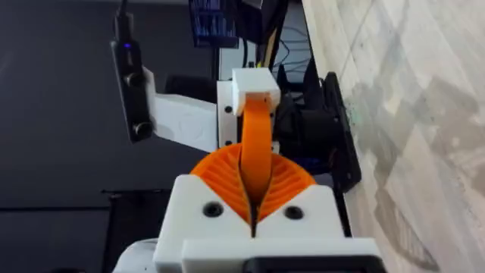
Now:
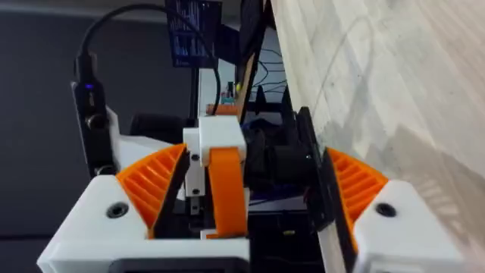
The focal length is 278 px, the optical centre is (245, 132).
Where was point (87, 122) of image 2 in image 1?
[126, 80]
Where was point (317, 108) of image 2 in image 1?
[344, 73]
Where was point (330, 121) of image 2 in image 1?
[359, 82]
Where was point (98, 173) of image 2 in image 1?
[137, 129]
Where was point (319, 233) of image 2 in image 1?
[344, 194]
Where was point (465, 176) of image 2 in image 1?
out of view
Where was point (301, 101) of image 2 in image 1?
[328, 67]
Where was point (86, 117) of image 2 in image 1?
[124, 75]
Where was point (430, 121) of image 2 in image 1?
[467, 65]
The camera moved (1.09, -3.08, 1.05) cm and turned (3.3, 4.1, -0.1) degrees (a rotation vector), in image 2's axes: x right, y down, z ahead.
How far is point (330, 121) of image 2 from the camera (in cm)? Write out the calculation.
Match in image 1: (359, 82)
Lens distortion: small
Without the rotation = (359, 82) rotated by (-3.3, -4.1, 0.1) degrees = (336, 100)
Parallax in y = 100 − 121 = -21 px
Pixels from centre = 100 − 132 = -32 px
Depth = (focal length × move down − pixels from centre × move ahead) / parallax = (278 × (-3.08) − (-32) × 1.05) / (-21) = (-856.24 − (-33.6)) / (-21) = -822.64 / (-21) = 39.2 cm
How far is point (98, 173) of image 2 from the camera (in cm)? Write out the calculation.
Match in image 1: (137, 129)
Lens distortion: small
Without the rotation = (137, 129) rotated by (-3.3, -4.1, 0.1) degrees = (113, 145)
Parallax in y = 145 − 173 = -28 px
Pixels from centre = 145 − 132 = 13 px
Depth = (focal length × move down − pixels from centre × move ahead) / parallax = (278 × (-3.08) − 13 × 1.05) / (-28) = (-856.24 − 13.65) / (-28) = -869.89 / (-28) = 31.1 cm
